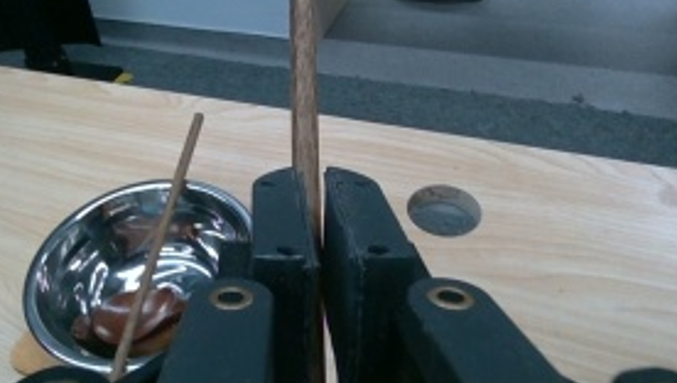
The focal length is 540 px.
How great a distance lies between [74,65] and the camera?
1.688 meters

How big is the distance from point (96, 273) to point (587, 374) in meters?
0.284

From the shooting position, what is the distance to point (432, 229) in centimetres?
37.3

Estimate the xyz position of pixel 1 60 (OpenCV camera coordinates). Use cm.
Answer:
(-109.8, -42.8, 158.9)

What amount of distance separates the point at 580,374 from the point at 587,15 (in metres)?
1.760

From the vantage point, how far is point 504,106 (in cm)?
146.2

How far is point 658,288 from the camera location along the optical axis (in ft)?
1.113

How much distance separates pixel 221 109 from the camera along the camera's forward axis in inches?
18.87

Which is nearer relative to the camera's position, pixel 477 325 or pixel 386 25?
pixel 477 325

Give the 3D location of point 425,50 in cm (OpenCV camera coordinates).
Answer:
(26.1, -43.5, 168.1)

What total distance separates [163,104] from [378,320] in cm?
45.4

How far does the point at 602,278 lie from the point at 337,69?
1.351 meters

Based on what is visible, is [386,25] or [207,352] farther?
[386,25]

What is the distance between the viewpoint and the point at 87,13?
1448 mm

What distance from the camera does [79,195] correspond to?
40.1 cm

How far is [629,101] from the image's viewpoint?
146.6cm

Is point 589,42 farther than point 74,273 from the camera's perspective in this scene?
Yes
